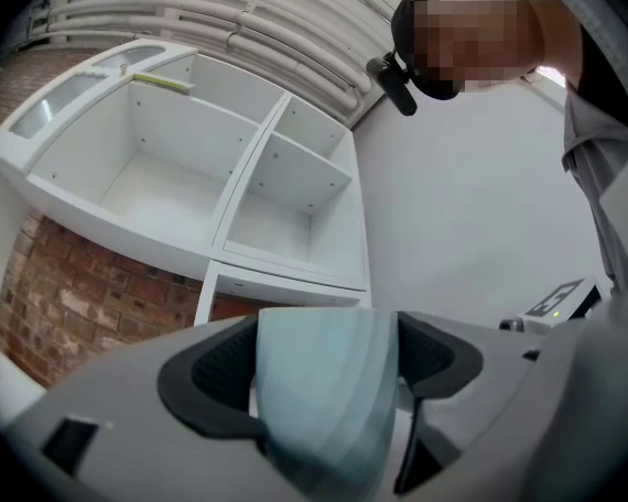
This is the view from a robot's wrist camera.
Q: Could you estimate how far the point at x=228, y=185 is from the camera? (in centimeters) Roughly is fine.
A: Roughly 24 cm from the viewpoint.
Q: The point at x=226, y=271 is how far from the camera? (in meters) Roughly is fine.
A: Estimated at 0.20 m.
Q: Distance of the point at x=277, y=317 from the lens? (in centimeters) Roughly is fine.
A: About 9 cm.
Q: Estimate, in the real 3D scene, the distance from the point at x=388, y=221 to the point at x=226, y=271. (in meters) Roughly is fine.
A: The distance is about 0.72 m.
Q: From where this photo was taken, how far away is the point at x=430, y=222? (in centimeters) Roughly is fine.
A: It's about 53 cm away.
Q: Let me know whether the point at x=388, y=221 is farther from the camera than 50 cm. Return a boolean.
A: True
